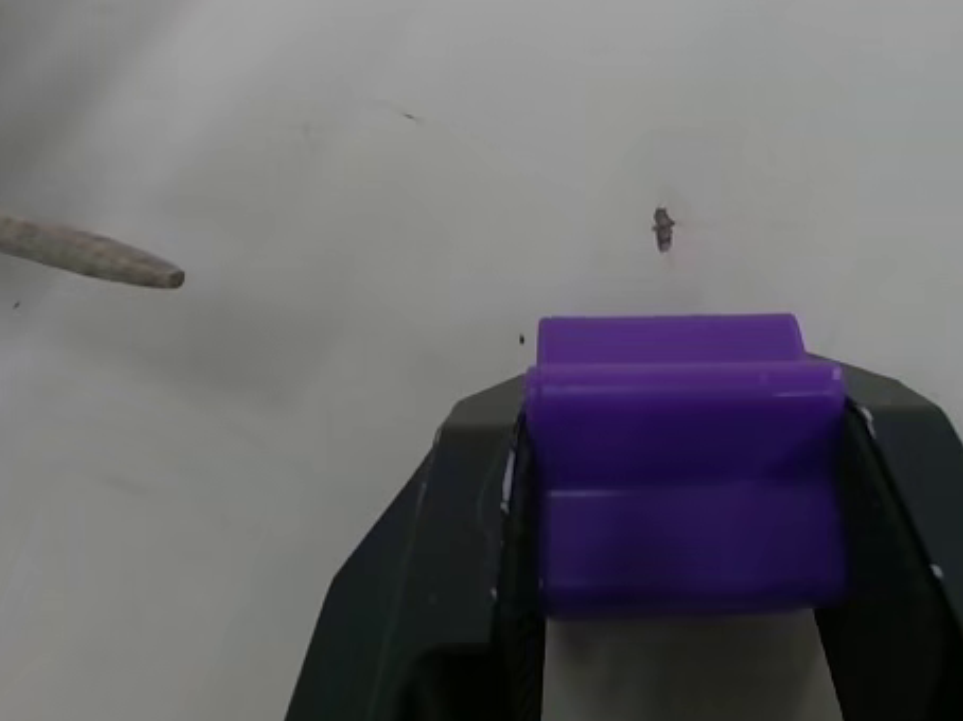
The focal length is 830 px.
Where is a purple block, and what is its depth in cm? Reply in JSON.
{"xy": [681, 431], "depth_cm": 7.7}
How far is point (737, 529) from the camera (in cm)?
7.8
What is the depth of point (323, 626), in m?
0.06
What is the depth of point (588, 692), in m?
0.09
